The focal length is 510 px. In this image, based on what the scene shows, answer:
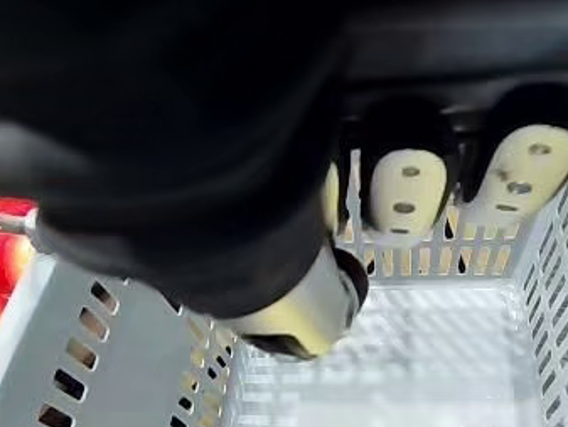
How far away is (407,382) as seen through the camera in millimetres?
343

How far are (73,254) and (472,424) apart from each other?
31.6 cm

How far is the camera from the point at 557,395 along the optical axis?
28.6cm

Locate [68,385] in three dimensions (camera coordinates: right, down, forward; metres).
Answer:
(-0.094, 0.075, 0.223)

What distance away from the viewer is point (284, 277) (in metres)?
0.08

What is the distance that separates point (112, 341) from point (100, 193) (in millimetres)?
204

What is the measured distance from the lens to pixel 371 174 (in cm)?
9.3

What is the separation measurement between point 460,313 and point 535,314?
0.05 m

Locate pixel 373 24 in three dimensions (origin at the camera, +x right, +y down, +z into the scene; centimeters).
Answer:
(1.3, -2.7, 7.5)

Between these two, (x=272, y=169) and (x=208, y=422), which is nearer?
(x=272, y=169)

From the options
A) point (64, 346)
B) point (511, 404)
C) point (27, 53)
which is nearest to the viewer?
point (27, 53)

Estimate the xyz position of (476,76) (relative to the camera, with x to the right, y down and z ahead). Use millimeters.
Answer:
(30, -21, 80)

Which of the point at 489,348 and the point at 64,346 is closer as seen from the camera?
the point at 64,346

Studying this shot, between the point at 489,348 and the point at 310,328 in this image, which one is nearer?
the point at 310,328

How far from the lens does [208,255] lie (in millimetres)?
72

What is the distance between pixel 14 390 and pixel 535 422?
0.29 m

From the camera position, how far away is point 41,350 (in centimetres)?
20.9

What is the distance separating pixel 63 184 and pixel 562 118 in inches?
2.87

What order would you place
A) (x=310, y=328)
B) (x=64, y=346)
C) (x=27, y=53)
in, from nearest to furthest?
1. (x=27, y=53)
2. (x=310, y=328)
3. (x=64, y=346)

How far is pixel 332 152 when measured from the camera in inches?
3.00

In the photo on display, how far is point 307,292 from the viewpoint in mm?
90

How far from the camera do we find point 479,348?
1.134 ft

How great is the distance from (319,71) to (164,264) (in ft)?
0.11
